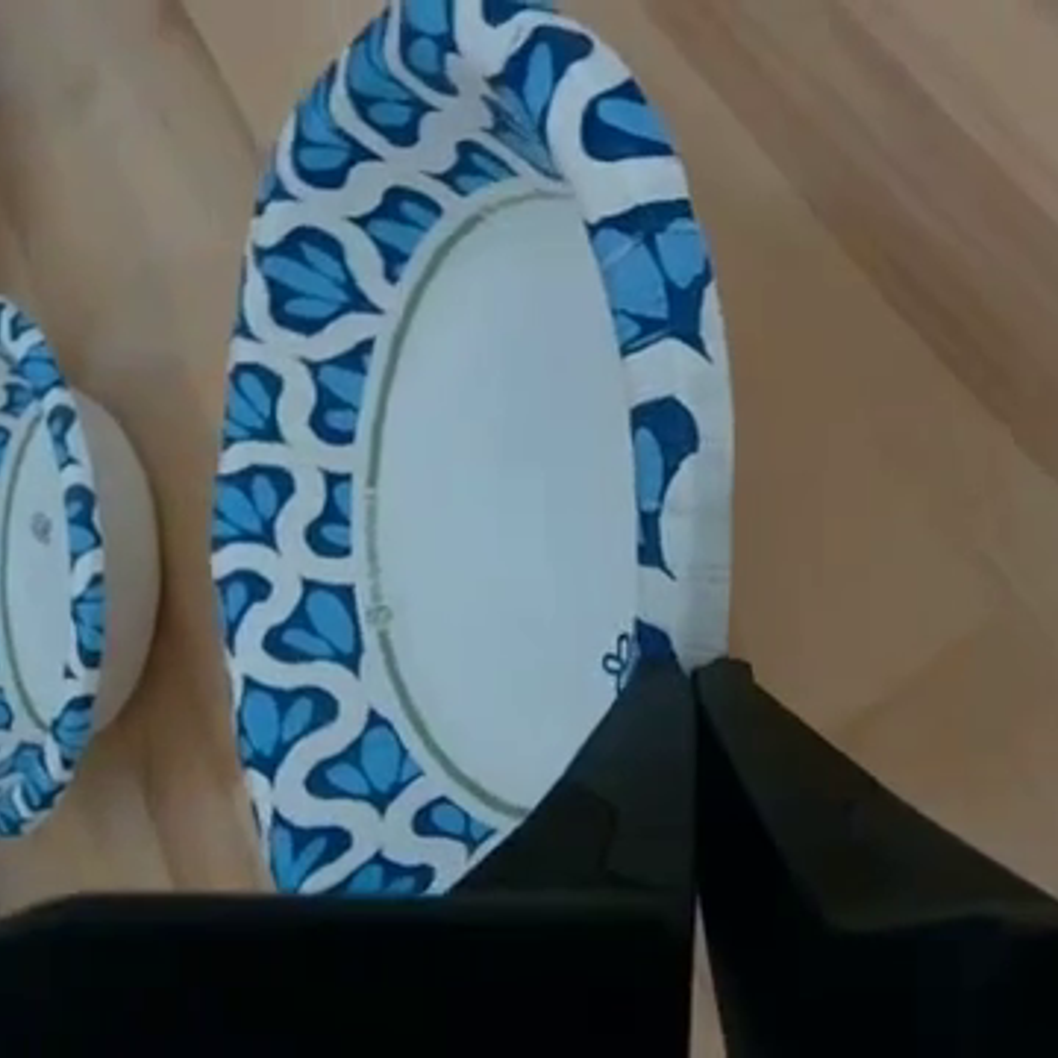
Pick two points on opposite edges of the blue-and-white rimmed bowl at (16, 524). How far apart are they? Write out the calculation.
True size ≈ 16.5 cm
Edge pixels: (16, 307), (16, 833)
Apparent size = 833 - 307 = 526 px
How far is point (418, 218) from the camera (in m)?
0.199
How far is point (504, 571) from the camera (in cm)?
19.4
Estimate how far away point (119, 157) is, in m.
0.342
